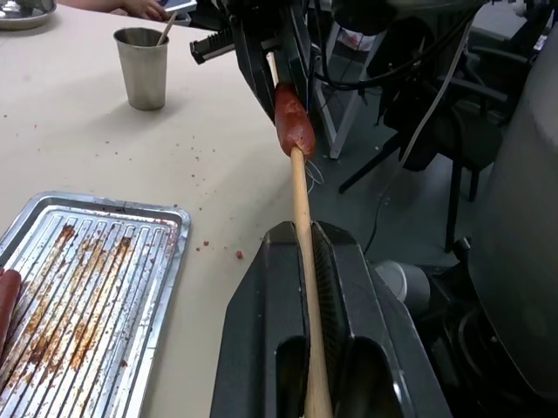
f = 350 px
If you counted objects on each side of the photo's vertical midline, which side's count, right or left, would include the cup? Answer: left
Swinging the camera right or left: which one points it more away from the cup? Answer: right
